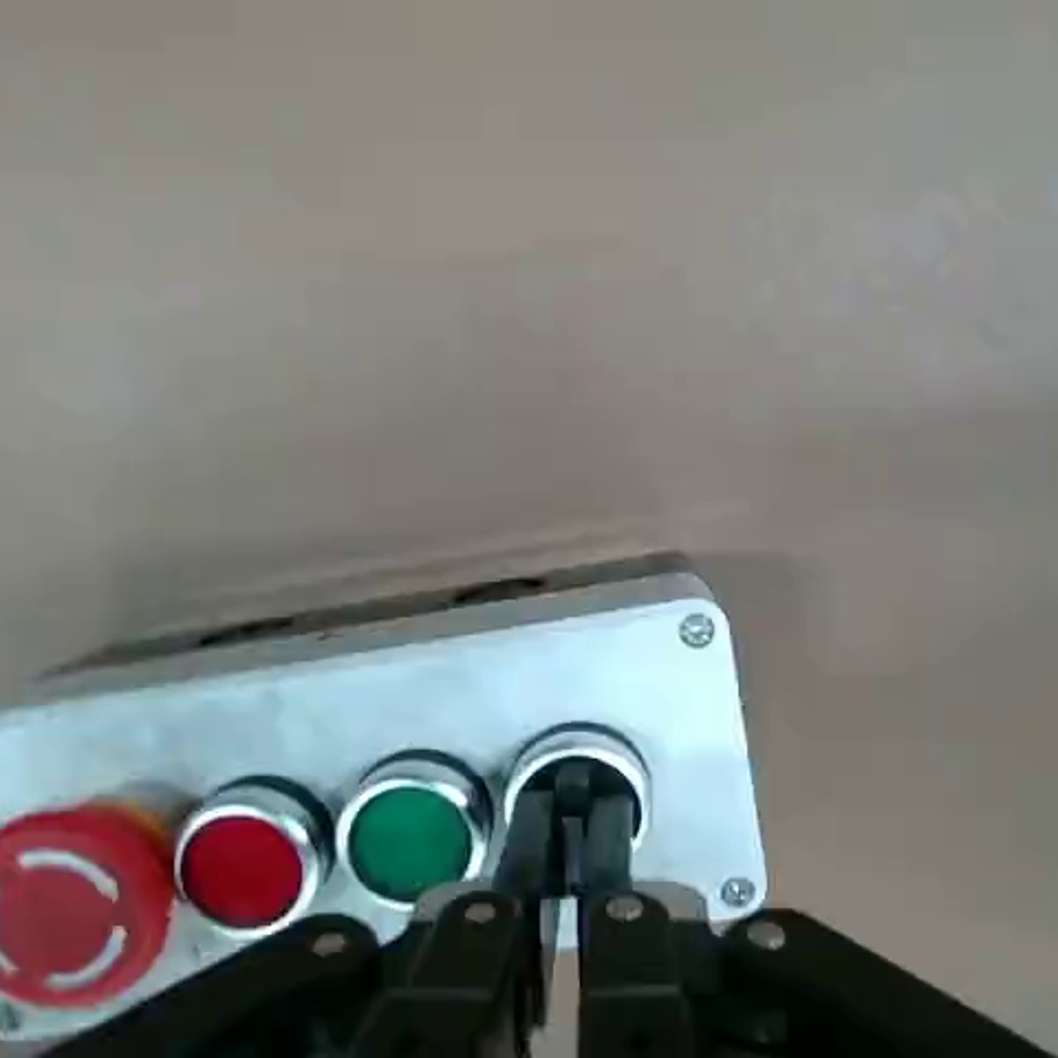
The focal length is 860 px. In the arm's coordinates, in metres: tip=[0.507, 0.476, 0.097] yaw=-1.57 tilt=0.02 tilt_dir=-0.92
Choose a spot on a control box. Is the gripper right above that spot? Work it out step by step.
Control box: pixel (360, 704)
Spot straight below the gripper: (592, 697)
Offset right in the image ≈ -0.044 m
Offset up in the image ≈ 0.019 m
Image right, in the arm's axes = (cos(yaw), sin(yaw)) = (cos(-1.57), sin(-1.57)) = (0.001, -1.000)
Image up, in the arm's axes = (-sin(yaw), cos(yaw)) = (1.000, 0.001)
Move = offset right × image right + offset up × image up = -0.044 × (0.001, -1.000) + 0.019 × (1.000, 0.001) = (0.019, 0.044) m
New position = tip + move = (0.507, 0.476) + (0.019, 0.044) = (0.526, 0.520) m
Distance to move = √(0.019² + 0.044²) = 0.048 m
Lined up (within 0.02 m)? 0.048 ≥ 0.02, so no
